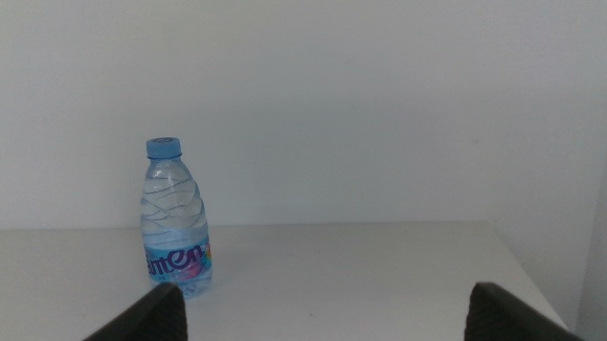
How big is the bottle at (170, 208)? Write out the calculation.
True size ≈ 16.5 cm
Edges: (158, 138), (186, 297)
Size in the image = sqrt((186 - 158)^2 + (297 - 138)^2) = 161 px
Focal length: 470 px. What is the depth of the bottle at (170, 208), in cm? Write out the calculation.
Depth = focal length * true size / size in the image = 470 * 16.5 / 161 = 48.2 cm
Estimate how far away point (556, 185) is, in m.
0.629
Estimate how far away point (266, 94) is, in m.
0.605
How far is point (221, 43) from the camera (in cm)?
58.5
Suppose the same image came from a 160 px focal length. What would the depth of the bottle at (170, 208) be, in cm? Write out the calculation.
Depth = focal length * true size / size in the image = 160 * 16.5 / 161 = 16.4 cm
